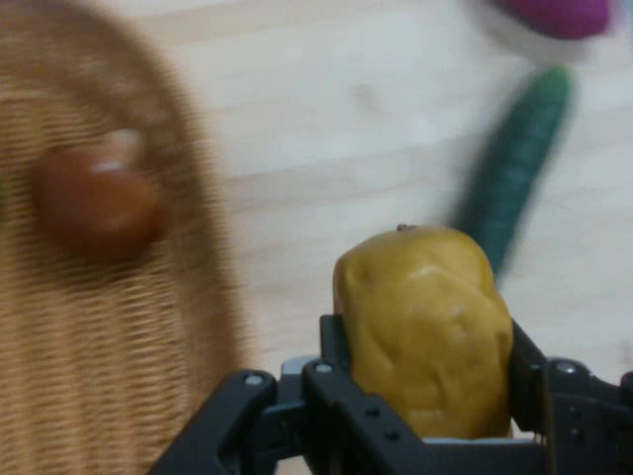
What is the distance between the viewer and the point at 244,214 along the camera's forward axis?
37.5 centimetres

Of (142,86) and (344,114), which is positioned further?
(344,114)

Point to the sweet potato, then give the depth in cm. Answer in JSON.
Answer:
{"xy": [556, 15], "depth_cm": 38.7}

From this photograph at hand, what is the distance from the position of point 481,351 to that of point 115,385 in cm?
25.5

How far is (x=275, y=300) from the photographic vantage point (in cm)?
36.6

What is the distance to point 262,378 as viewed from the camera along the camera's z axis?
0.130 metres

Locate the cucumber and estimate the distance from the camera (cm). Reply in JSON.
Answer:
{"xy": [516, 167], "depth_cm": 35.1}

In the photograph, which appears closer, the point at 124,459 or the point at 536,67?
the point at 124,459

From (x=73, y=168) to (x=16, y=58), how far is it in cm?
9.7

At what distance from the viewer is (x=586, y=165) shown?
38.9 cm

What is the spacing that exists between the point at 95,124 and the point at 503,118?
25.0 cm

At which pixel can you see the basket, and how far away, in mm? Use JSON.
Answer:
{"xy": [110, 366], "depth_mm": 344}

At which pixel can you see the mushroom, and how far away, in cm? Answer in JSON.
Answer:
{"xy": [97, 200], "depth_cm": 32.0}

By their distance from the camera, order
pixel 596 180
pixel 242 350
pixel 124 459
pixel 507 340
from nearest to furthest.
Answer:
pixel 507 340 → pixel 242 350 → pixel 124 459 → pixel 596 180

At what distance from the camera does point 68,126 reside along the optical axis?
36.7cm

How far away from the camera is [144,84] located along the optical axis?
0.340m

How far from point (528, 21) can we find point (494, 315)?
1.037 ft

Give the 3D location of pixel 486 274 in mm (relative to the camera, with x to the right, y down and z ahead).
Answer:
(46, 10, 164)

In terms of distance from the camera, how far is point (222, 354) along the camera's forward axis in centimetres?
32.3

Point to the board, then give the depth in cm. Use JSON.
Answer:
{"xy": [327, 110], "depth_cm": 39.0}

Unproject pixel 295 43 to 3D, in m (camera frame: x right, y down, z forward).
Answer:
(-0.014, -0.128, 0.397)

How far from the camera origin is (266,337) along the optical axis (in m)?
0.362
